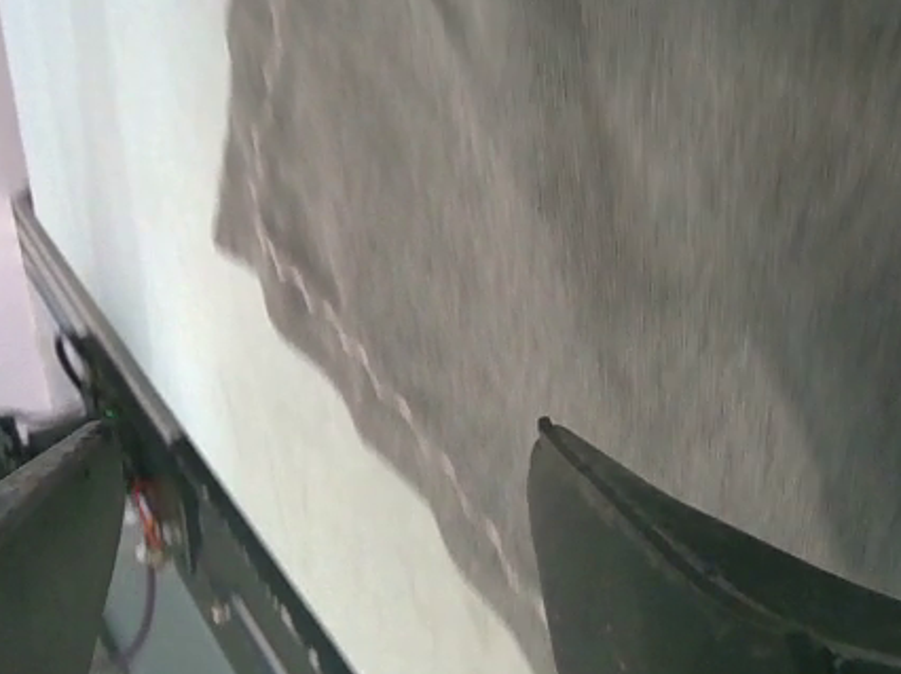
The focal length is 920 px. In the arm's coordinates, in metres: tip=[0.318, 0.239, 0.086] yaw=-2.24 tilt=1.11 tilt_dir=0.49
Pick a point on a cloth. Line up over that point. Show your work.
Cloth: pixel (726, 148)
Where the gripper would land: (637, 334)
Offset right in the image ~ 0.011 m
Offset up in the image ~ 0.041 m
Image right, in the arm's axes = (cos(yaw), sin(yaw)) = (cos(-2.24), sin(-2.24)) = (-0.620, -0.784)
Image up, in the arm's axes = (-sin(yaw), cos(yaw)) = (0.784, -0.620)
Move = offset right * image right + offset up * image up = 0.011 * (-0.620, -0.784) + 0.041 * (0.784, -0.620) = (0.025, -0.034) m
Target = tip + move = (0.318, 0.239) + (0.025, -0.034) = (0.343, 0.205) m
Distance to move = sqrt(0.025**2 + (-0.034)**2) = 0.042 m
Already lined up (within 0.02 m)? 0.042 >= 0.02, so no
